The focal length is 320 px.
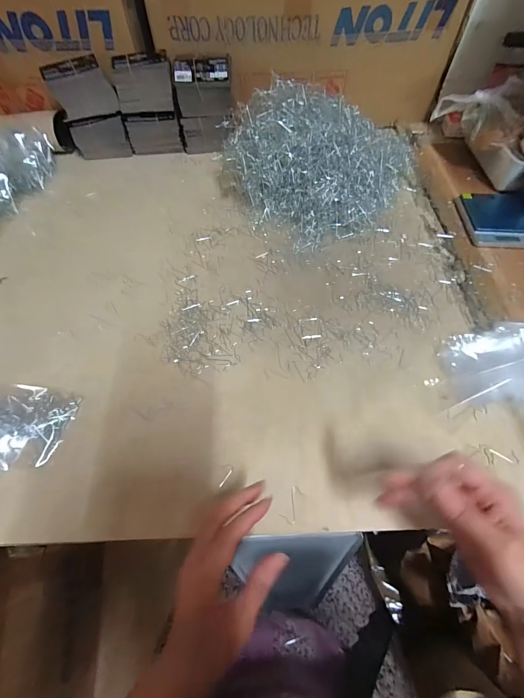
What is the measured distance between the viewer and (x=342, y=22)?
574 millimetres

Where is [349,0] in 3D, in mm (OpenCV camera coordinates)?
(151, -600, 551)

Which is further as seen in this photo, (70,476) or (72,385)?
(72,385)

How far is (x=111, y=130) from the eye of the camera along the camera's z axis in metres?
0.62

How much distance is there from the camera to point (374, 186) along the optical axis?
1.826ft

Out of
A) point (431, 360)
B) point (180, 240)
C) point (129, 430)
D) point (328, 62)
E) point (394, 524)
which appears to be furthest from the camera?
point (328, 62)

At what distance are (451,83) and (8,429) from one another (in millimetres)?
992

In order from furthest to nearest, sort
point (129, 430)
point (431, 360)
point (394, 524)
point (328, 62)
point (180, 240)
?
point (328, 62)
point (180, 240)
point (431, 360)
point (129, 430)
point (394, 524)

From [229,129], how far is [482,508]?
1.963ft

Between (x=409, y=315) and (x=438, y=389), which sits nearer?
(x=438, y=389)

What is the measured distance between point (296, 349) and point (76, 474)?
11.63 inches

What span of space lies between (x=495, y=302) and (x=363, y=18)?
0.56 metres

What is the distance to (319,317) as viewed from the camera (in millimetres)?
459

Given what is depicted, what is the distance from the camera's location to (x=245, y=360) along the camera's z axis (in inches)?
16.54

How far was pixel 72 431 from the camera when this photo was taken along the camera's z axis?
1.218ft

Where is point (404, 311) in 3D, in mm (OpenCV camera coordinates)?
(208, -54, 465)

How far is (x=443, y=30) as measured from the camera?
603mm

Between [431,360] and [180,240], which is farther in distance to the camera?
[180,240]

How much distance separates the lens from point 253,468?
0.35 meters

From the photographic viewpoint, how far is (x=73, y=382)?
1.323ft

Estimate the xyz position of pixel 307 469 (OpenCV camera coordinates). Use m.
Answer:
(0.050, 0.132, 0.351)

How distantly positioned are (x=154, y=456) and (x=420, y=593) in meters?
0.66

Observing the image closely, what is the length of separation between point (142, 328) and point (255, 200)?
300mm
